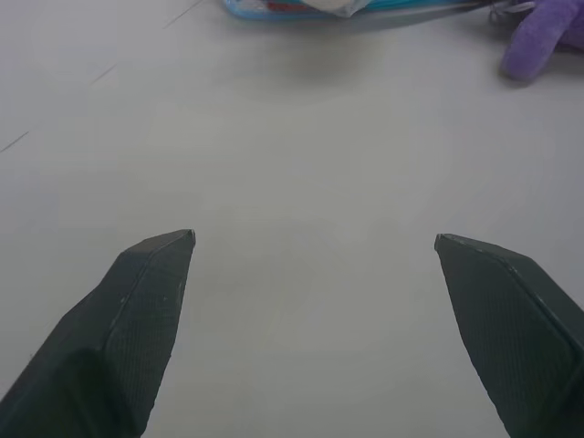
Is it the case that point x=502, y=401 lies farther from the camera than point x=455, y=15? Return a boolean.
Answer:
false
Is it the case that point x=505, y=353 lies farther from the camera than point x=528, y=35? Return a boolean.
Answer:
false
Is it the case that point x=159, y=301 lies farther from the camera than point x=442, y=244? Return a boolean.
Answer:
false
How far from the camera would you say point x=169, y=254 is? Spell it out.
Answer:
eighty-one millimetres
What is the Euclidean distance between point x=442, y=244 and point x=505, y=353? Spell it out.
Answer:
thirty-three millimetres
